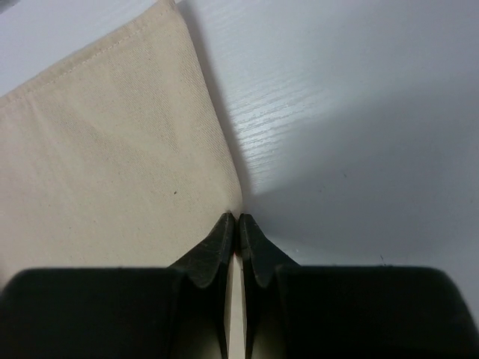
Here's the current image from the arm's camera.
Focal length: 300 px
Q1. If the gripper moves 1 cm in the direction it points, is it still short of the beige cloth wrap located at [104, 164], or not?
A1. yes

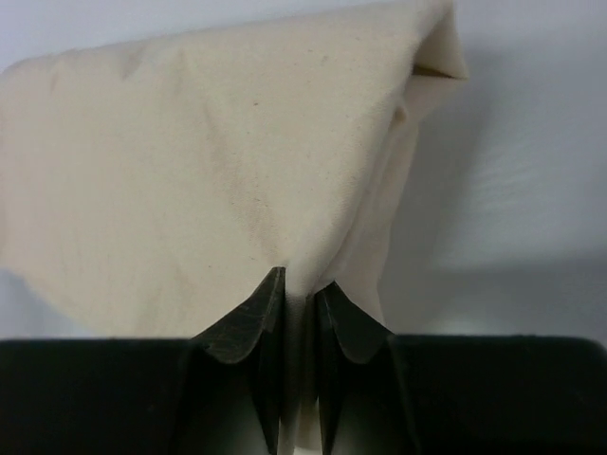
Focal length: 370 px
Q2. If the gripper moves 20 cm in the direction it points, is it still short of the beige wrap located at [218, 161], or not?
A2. no

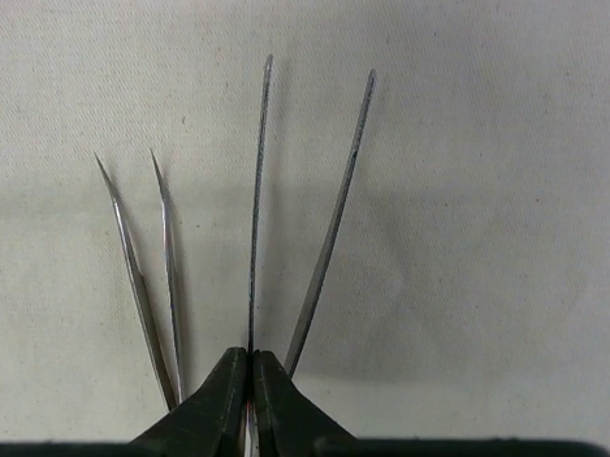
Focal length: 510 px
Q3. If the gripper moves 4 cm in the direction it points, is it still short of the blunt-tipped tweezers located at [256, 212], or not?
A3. no

